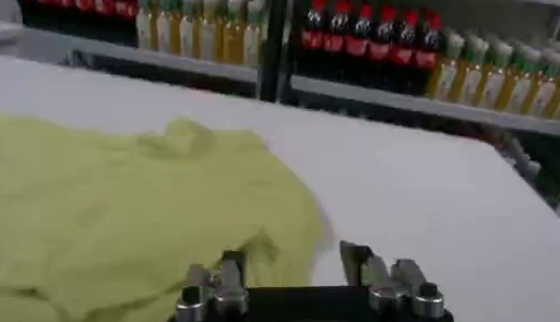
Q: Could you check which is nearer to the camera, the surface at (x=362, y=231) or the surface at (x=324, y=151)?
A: The surface at (x=362, y=231)
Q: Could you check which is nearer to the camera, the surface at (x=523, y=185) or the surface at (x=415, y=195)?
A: The surface at (x=415, y=195)
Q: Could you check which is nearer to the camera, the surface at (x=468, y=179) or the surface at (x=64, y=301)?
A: The surface at (x=64, y=301)
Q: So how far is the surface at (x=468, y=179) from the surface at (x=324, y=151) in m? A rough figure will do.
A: 0.23 metres
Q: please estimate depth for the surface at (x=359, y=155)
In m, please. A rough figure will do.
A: 0.57 metres
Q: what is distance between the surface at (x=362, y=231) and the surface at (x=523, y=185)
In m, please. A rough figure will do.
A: 0.34 metres
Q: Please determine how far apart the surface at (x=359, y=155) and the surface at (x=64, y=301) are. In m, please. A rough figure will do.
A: 0.43 metres
